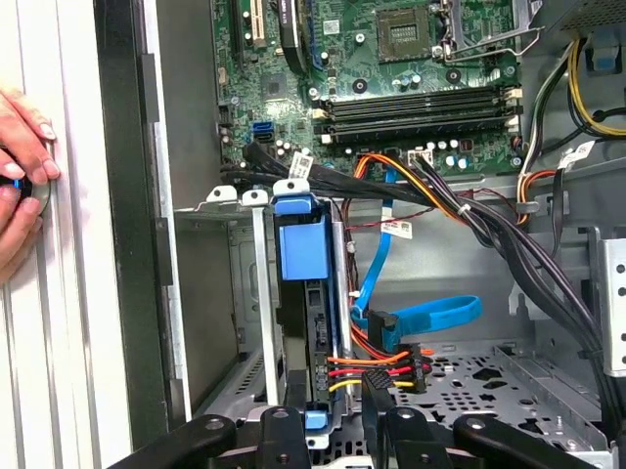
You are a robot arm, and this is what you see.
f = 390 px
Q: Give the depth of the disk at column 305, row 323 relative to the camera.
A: roughly 7.5 in
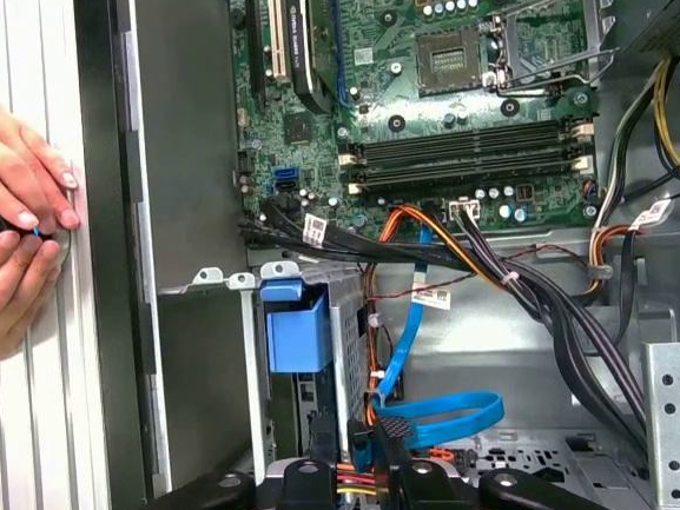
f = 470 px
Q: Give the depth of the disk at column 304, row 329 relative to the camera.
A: roughly 7.8 in
